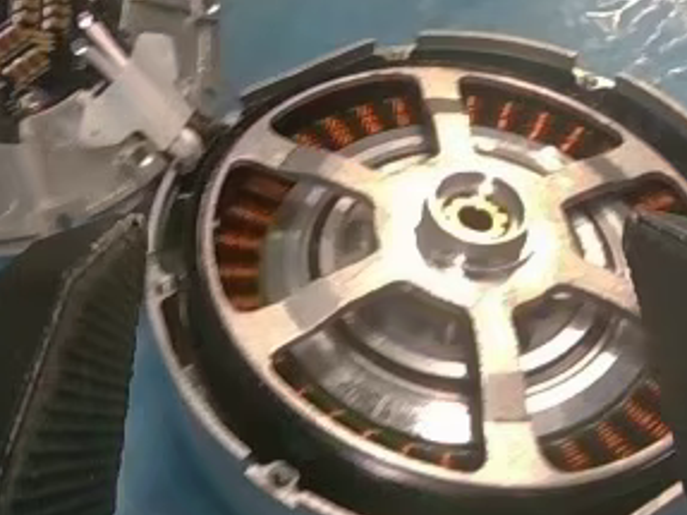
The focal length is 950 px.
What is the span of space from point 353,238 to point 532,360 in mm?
31

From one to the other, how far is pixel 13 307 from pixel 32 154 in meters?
0.067

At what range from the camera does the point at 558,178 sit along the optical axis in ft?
0.497

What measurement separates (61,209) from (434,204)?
56 millimetres

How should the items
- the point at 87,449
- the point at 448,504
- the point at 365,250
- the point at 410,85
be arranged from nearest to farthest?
the point at 87,449, the point at 448,504, the point at 365,250, the point at 410,85

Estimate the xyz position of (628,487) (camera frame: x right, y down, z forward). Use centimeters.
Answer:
(3.5, 2.9, 12.4)

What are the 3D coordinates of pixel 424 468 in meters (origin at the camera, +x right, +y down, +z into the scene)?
(0.010, 0.026, 0.121)

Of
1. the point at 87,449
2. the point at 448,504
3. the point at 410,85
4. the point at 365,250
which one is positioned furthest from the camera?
the point at 410,85

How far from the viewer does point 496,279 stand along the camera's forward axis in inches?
5.41

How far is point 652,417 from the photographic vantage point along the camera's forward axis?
5.15 inches

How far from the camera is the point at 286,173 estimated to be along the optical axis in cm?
14.9

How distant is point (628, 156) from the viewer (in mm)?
159

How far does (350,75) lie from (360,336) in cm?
5.4

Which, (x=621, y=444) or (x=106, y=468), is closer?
(x=106, y=468)

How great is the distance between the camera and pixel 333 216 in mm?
146

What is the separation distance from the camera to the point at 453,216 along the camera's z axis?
14.3cm

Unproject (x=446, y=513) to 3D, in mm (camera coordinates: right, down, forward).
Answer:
(12, 31, 121)

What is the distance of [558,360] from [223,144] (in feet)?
0.204

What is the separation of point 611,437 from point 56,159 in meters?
0.089

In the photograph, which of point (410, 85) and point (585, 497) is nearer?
point (585, 497)

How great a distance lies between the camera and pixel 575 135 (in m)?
0.165

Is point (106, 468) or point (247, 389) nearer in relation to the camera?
point (106, 468)

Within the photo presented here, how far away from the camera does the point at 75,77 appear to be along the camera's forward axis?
15.1cm
